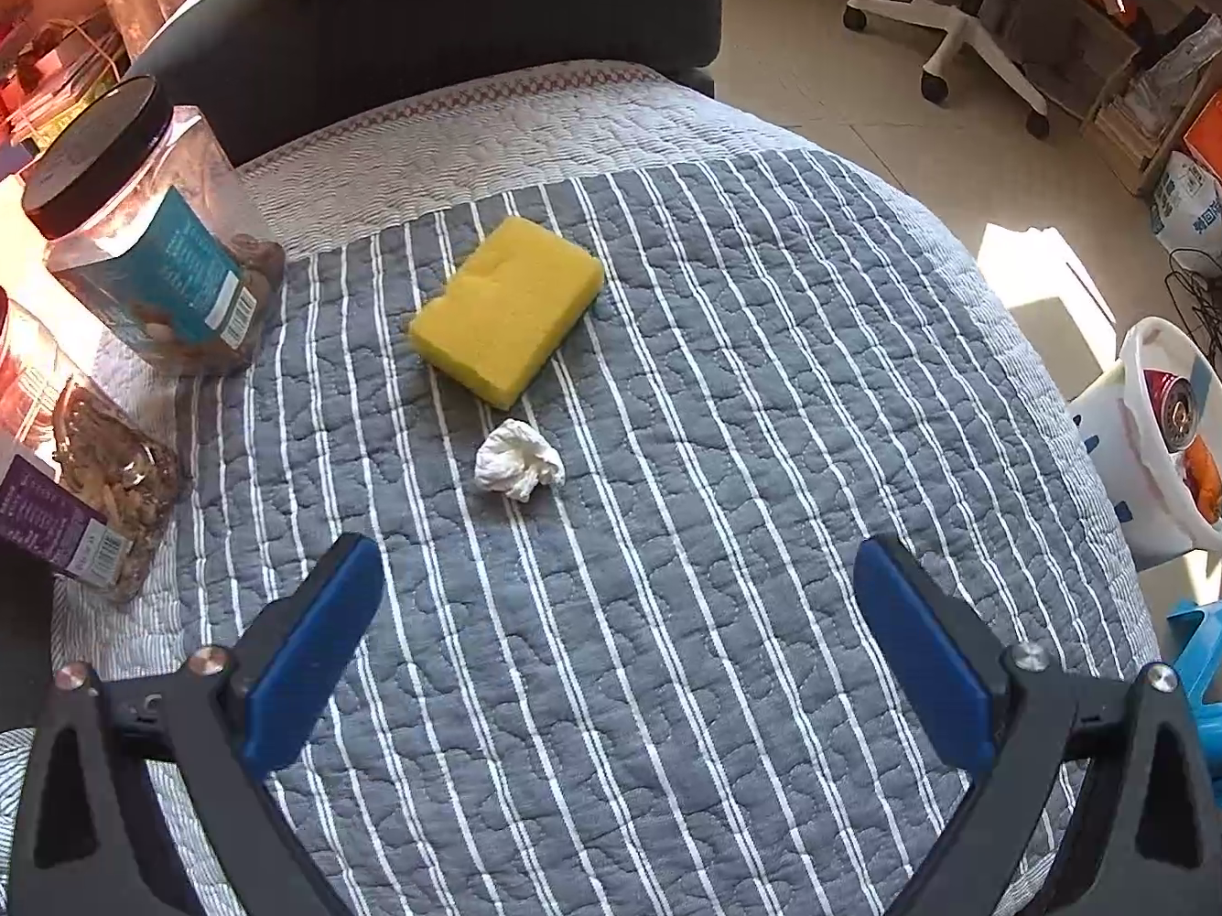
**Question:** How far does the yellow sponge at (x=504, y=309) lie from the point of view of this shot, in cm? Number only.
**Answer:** 24

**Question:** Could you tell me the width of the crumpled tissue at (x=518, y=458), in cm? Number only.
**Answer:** 3

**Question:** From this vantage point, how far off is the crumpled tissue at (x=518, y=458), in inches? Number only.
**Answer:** 9

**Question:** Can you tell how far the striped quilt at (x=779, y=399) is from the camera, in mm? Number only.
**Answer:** 259

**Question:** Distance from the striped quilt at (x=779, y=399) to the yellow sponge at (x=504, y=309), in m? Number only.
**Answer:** 0.13

